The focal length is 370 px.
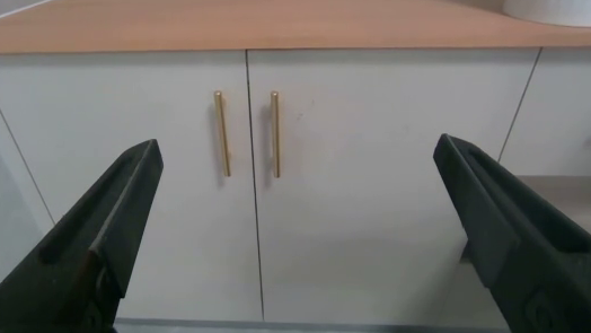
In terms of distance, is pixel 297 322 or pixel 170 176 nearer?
pixel 170 176

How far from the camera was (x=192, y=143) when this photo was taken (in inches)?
23.32

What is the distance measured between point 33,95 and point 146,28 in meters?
0.205

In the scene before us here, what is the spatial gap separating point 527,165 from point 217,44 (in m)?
0.535

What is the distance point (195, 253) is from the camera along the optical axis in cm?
75.4

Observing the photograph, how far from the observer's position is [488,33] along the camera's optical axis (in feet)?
1.649

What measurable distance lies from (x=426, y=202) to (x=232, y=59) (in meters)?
0.423

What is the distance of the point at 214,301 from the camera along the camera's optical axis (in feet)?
2.812

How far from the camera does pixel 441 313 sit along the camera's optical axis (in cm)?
88.1

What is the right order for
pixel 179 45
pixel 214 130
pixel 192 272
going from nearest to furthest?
pixel 179 45
pixel 214 130
pixel 192 272

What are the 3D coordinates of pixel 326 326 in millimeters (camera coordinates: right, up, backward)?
(81, -434, -1000)

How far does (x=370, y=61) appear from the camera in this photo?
51.5 centimetres

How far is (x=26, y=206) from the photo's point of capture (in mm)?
666

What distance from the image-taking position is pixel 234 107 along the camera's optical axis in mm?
555

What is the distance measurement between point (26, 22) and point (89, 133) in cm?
21.2

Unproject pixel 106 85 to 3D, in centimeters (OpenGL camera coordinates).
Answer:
(-28.3, 12.1, -52.8)

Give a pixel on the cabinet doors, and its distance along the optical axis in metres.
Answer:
[364, 184], 0.649 metres

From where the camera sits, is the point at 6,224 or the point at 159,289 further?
the point at 159,289
